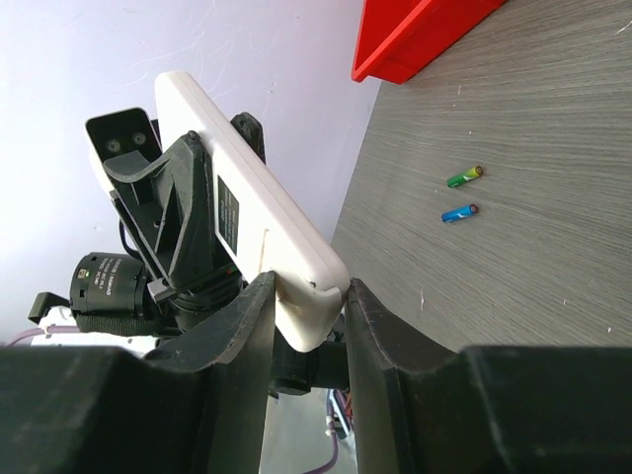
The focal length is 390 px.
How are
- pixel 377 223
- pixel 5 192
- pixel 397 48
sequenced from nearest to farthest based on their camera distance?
pixel 397 48 → pixel 377 223 → pixel 5 192

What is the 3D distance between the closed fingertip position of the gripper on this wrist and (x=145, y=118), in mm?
200

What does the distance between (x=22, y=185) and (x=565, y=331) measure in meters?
0.75

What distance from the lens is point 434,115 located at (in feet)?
1.57

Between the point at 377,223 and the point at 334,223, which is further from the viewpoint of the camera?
the point at 334,223

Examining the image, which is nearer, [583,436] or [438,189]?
[583,436]

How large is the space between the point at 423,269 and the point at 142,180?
0.32 metres

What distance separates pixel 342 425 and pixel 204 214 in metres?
0.46

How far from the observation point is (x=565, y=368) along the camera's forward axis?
34 millimetres

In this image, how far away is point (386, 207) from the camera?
547 millimetres

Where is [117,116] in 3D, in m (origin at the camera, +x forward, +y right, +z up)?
(0.264, -0.138, 0.083)

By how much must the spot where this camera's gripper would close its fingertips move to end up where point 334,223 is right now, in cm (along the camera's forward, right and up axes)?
(61.3, 3.6, 4.3)

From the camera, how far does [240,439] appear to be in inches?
2.91

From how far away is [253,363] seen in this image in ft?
0.26

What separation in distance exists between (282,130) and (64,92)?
13.54 inches

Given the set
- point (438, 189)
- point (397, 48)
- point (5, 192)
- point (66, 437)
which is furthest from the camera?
point (5, 192)

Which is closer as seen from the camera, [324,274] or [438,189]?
[324,274]

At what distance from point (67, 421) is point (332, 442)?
0.59 meters

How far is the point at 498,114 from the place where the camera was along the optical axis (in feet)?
1.22

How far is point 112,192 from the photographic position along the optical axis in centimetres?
23.9

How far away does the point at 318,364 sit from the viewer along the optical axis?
19.11 inches

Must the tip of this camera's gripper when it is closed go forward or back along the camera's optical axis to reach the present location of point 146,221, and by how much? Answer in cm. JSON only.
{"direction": "forward", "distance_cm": 6.5}

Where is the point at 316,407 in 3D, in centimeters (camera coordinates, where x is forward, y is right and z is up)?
(62.3, -0.2, -27.6)

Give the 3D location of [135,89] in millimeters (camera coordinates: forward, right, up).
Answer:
(612, -290, 235)

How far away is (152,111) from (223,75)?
130mm

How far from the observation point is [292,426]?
0.70 m

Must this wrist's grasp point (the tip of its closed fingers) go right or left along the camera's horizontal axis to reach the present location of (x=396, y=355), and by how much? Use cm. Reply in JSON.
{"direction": "right", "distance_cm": 1.8}
